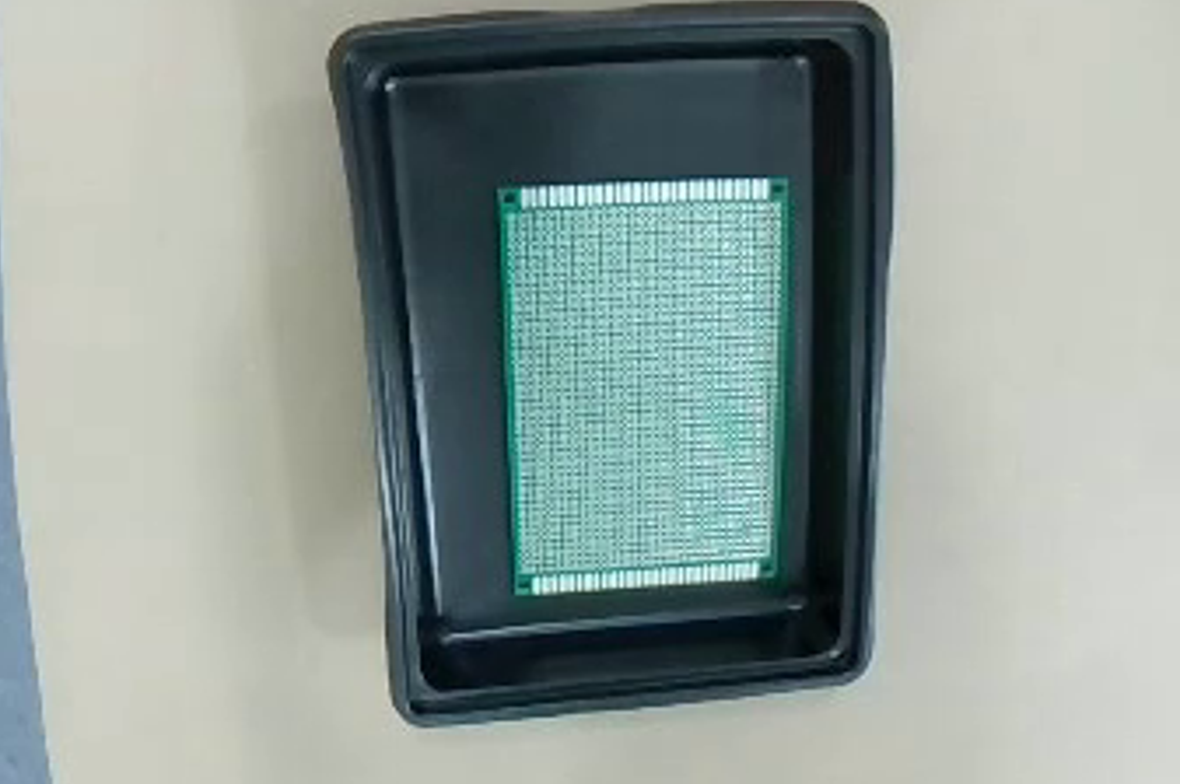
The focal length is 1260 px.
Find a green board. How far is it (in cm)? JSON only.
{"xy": [646, 292], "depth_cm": 33.9}
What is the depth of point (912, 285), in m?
0.340
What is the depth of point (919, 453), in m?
0.359
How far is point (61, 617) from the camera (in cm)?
38.0
